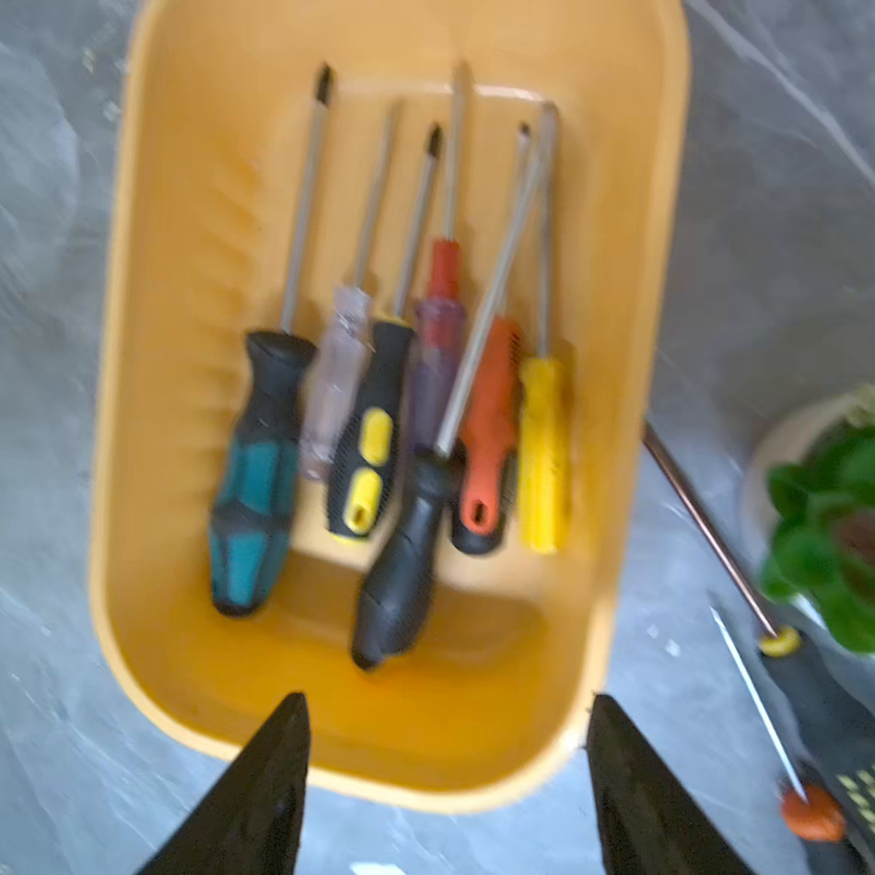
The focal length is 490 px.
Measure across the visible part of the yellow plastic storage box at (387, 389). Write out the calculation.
True span: about 17.2 cm
Opposite edges: (102, 362), (642, 413)
Span in the image = sqrt((642 - 102)^2 + (413 - 362)^2) = 542 px
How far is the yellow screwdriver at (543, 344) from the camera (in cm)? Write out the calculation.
True span: about 16.1 cm
Opposite edges: (543, 107), (543, 553)
Span in the image = 553 - 107 = 446 px
Depth = focal length * true span / span in the image = 490 * 16.1 / 446 = 17.7 cm
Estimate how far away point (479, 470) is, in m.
0.180
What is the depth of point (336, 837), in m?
0.223
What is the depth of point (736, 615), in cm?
19.2
